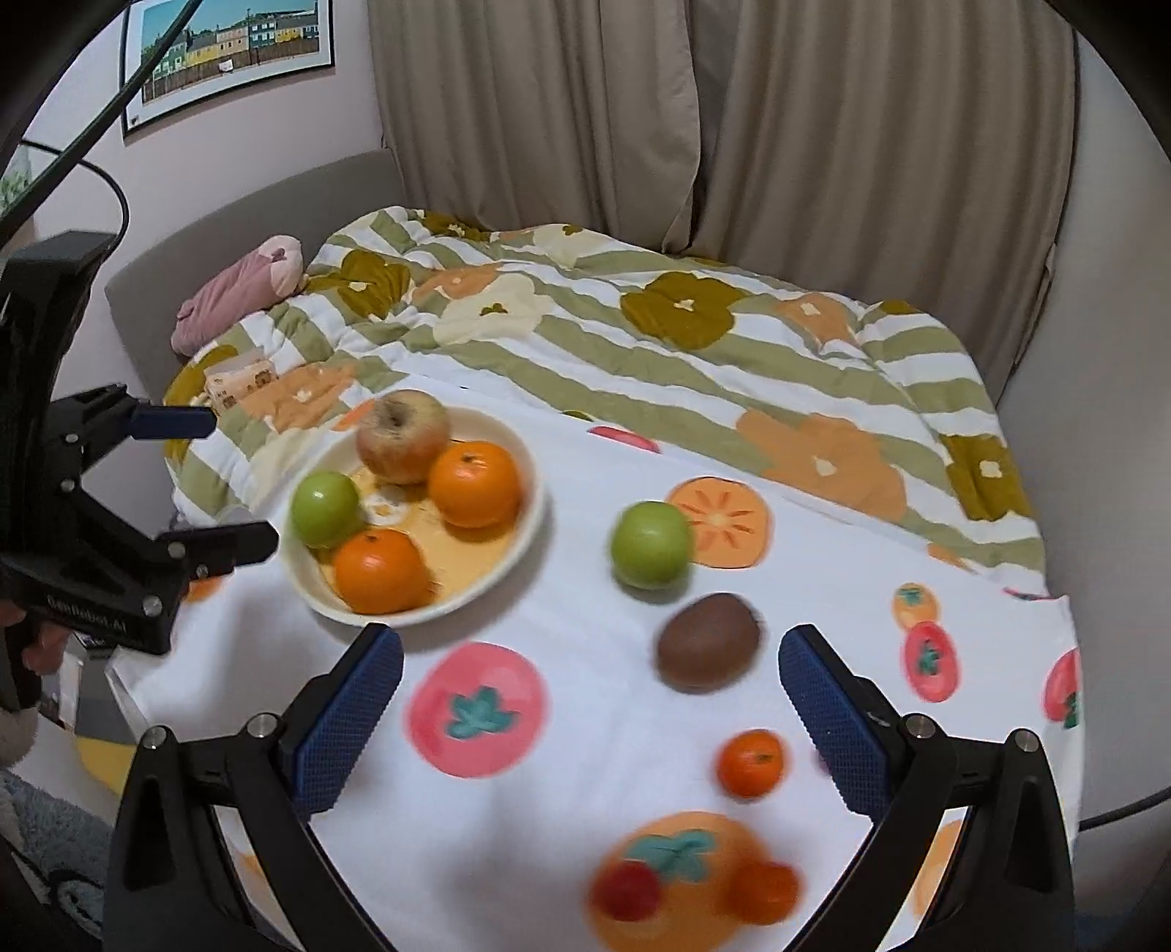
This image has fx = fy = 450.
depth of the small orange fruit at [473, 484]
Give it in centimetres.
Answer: 27.5
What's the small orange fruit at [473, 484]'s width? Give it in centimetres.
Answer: 6.2
